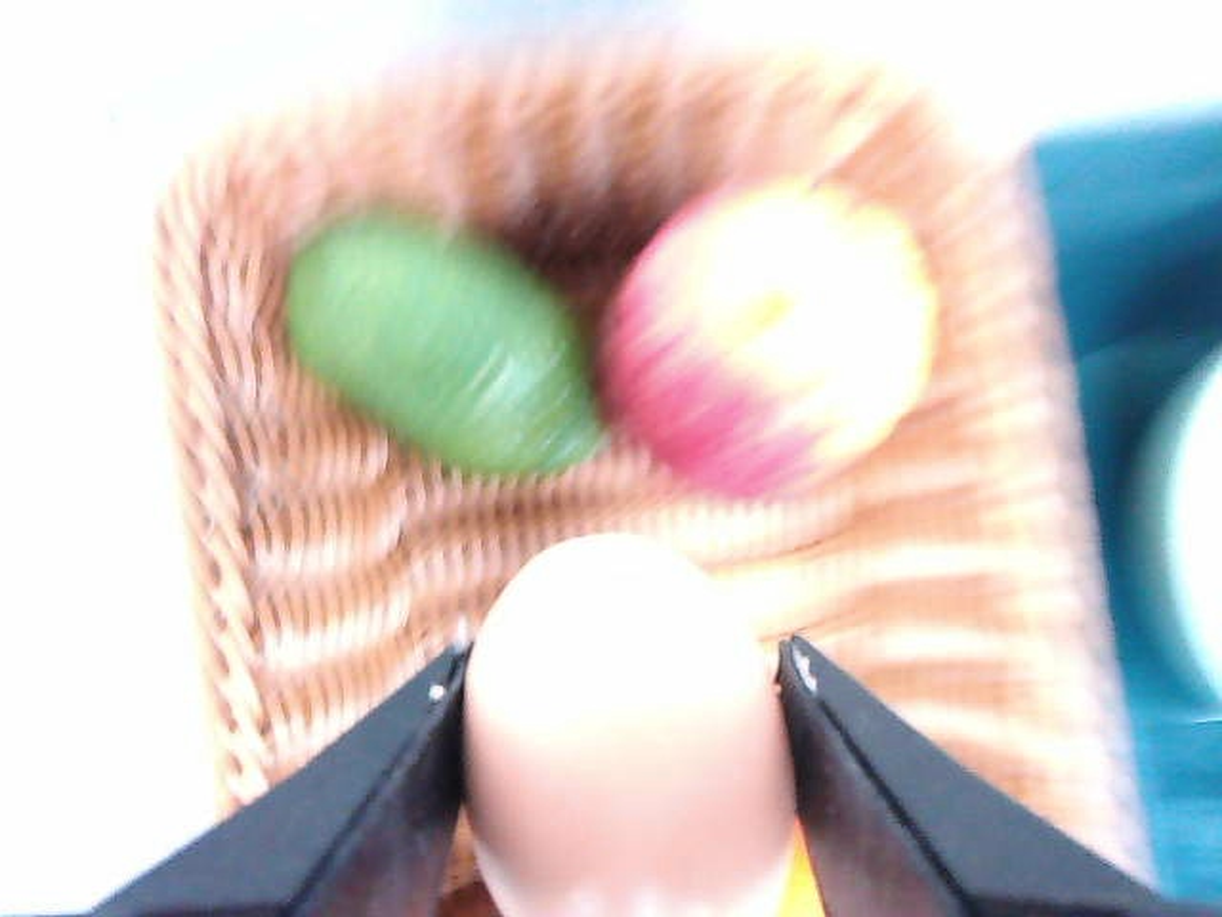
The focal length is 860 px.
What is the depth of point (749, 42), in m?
0.205
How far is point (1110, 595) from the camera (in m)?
0.265
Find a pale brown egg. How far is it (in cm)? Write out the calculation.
Position in the image: (631, 768)
Edge pixels: (466, 725), (783, 725)
Size in the image = 783 - 466 = 317 px
Physical size ≈ 4.1 cm
Distance = focal length · physical size / size in the image = 860 · 4.1 / 317 = 11.1 cm
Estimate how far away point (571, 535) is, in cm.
25.0
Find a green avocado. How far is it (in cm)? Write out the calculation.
Position in the image: (417, 319)
Edge pixels: (292, 265), (596, 417)
Size in the image = √((596 - 292)² + (417 - 265)²) = 340 px
Physical size ≈ 7.9 cm
Distance = focal length · physical size / size in the image = 860 · 7.9 / 340 = 20.0 cm
